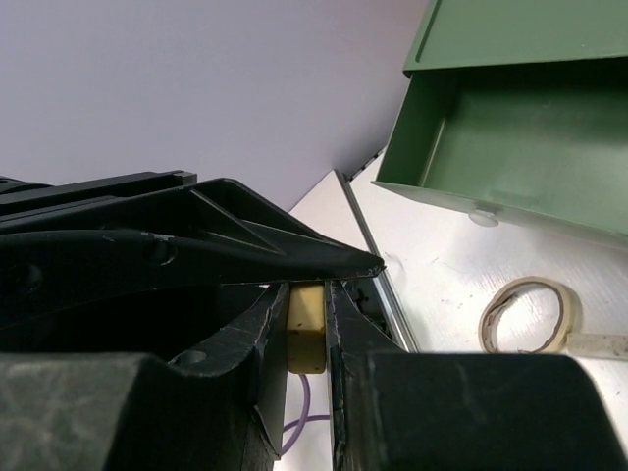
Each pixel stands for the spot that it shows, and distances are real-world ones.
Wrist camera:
the spot at pixel (336, 166)–the spot at pixel (471, 300) distance: 340 mm
the spot at pixel (104, 214)-to-spot at pixel (143, 62) depth gap: 336 mm
camera-to-spot at pixel (571, 254) distance: 394 mm
range to the spot at pixel (411, 306): 513 mm
distance between the spot at pixel (143, 62) and the spot at pixel (411, 306): 450 mm
spatial distance the spot at pixel (571, 254) to the spot at pixel (59, 91): 603 mm
